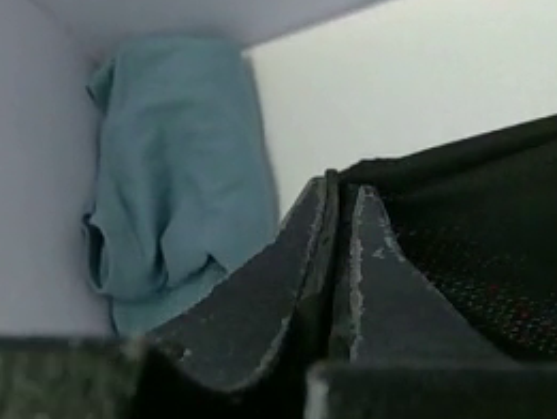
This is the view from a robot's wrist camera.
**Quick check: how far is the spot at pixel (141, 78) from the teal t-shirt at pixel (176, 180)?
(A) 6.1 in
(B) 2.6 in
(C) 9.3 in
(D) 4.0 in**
D

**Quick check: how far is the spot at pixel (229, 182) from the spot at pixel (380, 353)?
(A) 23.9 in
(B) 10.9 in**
A

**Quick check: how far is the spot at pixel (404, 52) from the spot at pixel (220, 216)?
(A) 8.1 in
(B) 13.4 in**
A

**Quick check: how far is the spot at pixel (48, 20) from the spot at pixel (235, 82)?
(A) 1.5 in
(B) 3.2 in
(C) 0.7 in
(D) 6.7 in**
D

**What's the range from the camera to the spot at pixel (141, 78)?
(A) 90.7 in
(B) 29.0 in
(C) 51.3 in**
B

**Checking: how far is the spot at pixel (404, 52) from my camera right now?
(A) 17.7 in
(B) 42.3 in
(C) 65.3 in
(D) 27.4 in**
D

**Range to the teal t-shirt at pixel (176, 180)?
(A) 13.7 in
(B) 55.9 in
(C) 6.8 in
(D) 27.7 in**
D

